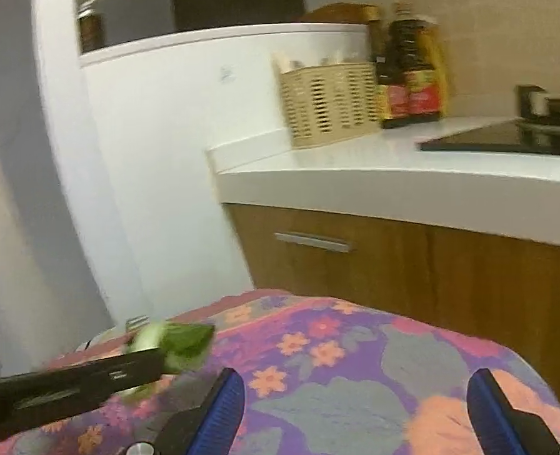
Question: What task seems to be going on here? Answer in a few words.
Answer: Possibly clearing up a table

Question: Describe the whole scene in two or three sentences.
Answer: This is a kitchen seen from just above a surface covered with a purple, floral-patterned cloth, with dark and blue gripper parts in the foreground and a green and white leafy piece on the left. Behind it is a white counter with wooden drawers or cabinets below. A beige basket, dark bottles with red labels and a black cooktop sit on the counter.

Question: What distance separates the bok choy scrap at pixel 174,345 from the camera (centimeters)? Reply in plain English.
Answer: The z-distance from the camera to the bok choy scrap at pixel 174,345 is 22.8 centimetres.

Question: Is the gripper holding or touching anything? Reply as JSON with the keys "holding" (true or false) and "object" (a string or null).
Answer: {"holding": false, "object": null}

